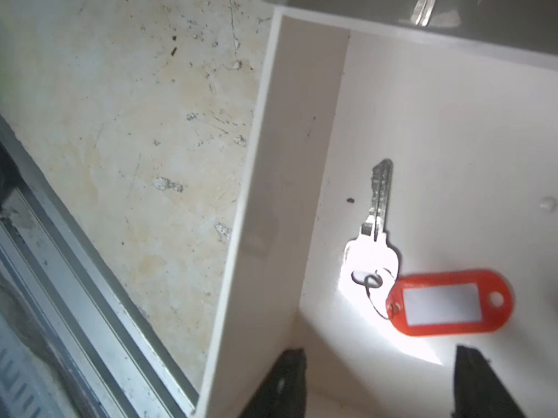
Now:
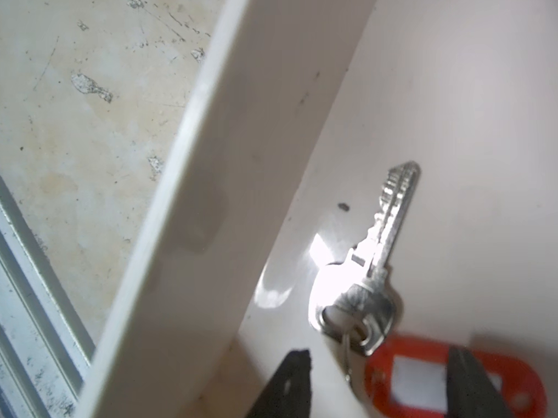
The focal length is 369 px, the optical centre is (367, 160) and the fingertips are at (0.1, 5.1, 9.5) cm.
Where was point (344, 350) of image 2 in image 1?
[369, 297]
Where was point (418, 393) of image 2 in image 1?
[426, 313]
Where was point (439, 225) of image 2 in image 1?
[412, 194]
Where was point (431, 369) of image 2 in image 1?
[432, 293]
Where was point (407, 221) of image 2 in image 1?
[391, 197]
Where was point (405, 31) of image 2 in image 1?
[364, 82]
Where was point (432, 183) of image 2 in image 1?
[401, 169]
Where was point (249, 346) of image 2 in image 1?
[308, 314]
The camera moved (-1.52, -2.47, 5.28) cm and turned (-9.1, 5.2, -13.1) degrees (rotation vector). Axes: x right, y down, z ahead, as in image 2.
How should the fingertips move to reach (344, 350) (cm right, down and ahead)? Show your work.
In image 1: (369, 297)
Lens distortion: small
Without the rotation = (369, 297) rotated by (9.1, -5.2, 13.1) degrees = (313, 228)
Disparity in y = 228 - 350 = -122 px
Pixels from centre = 228 - 160 = 68 px
Depth = (focal length * move down - pixels from centre * move ahead) / disparity = (369 * (-2.47) - 68 * 5.28) / (-122) = (-911.43 - 359.04) / (-122) = -1270.47 / (-122) = 10.4 cm
Right of the camera ~ -0.7 cm
Down from the camera ~ 5.0 cm
From the fingertips = (right, down, depth) - fingertips = (-0.7, 5.0, 10.4) - (0.1, 5.1, 9.5) = (-0.8, -0.1, 0.9) cm
Is that point where the fingertips would close? maybe
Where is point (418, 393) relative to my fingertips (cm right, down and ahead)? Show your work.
In image 1: (426, 313)
Lens distortion: small
Without the rotation = (426, 313) rotated by (9.1, -5.2, 13.1) degrees = (363, 253)
Disparity in y = 253 - 393 = -140 px
Pixels from centre = 253 - 160 = 93 px
Depth = (focal length * move down - pixels from centre * move ahead) / disparity = (369 * (-2.47) - 93 * 5.28) / (-140) = (-911.43 - 491.04) / (-140) = -1402.47 / (-140) = 10.0 cm
Right of the camera ~ 1.4 cm
Down from the camera ~ 5.9 cm
From the fingertips = (right, down, depth) - fingertips = (1.4, 5.9, 10.0) - (0.1, 5.1, 9.5) = (1.3, 0.8, 0.5) cm
Is that point where the fingertips would close? yes
